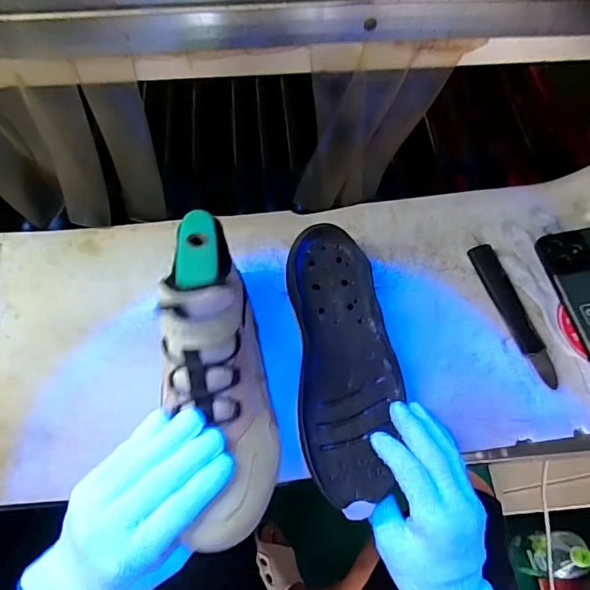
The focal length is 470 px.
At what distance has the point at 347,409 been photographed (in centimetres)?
45.4

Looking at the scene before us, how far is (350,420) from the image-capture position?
1.477 ft

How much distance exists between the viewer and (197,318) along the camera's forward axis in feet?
1.147

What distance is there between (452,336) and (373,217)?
168 millimetres

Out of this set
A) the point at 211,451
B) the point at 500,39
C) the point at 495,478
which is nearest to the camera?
the point at 211,451

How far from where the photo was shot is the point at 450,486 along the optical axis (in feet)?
1.291

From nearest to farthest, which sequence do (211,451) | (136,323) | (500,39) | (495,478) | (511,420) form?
(211,451) < (500,39) < (511,420) < (136,323) < (495,478)

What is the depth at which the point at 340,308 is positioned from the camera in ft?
1.597

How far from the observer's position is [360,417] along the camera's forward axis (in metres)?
0.452

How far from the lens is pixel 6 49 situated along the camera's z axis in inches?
14.55

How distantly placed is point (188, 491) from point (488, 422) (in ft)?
0.961

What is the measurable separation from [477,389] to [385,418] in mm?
105

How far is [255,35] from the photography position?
15.05 inches

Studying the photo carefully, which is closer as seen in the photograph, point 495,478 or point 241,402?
point 241,402

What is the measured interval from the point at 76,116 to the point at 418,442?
0.430m

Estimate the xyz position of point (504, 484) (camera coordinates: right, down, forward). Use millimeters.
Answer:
(444, 401, 1000)

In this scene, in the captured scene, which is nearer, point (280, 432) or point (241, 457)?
point (241, 457)

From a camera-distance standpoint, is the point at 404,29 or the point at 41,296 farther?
the point at 41,296

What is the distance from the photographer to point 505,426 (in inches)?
18.10

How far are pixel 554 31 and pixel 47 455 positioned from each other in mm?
579

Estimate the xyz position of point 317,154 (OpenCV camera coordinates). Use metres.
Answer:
(0.025, -0.152, 0.511)

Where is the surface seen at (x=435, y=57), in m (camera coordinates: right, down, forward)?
(0.120, -0.204, 0.404)

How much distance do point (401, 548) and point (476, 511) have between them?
6.9 cm
